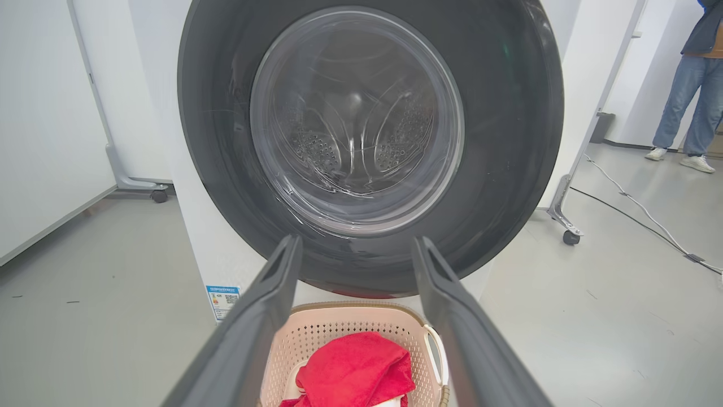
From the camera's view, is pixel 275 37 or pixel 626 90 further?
pixel 626 90

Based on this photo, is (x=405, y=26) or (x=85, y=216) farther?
(x=85, y=216)

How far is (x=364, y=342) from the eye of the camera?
48.5 cm

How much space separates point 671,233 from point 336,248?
1564 millimetres

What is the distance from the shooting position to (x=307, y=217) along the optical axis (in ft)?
1.490

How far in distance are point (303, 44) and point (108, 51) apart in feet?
2.978

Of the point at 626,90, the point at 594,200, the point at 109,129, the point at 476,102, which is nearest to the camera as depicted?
the point at 476,102

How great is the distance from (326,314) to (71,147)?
985 millimetres

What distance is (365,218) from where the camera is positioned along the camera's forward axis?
0.463m

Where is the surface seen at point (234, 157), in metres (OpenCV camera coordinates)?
(-0.190, -0.091, 0.402)

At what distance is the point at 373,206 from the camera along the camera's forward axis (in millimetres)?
468

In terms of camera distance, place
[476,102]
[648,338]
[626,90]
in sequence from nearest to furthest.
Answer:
[476,102] < [648,338] < [626,90]

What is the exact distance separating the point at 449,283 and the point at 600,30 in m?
1.155

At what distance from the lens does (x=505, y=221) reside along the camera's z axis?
1.064 ft

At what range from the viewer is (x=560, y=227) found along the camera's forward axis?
3.743ft

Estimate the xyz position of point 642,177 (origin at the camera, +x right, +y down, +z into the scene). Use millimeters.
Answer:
(1921, -300, 1824)

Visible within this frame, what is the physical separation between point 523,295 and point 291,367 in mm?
650

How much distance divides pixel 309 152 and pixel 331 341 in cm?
32.7

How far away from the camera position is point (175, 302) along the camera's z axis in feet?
2.188

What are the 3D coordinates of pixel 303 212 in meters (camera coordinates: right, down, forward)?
(-0.099, -0.013, 0.455)

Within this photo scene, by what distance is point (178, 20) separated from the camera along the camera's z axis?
0.328 metres

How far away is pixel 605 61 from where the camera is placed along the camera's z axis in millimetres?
828

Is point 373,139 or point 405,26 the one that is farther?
point 373,139
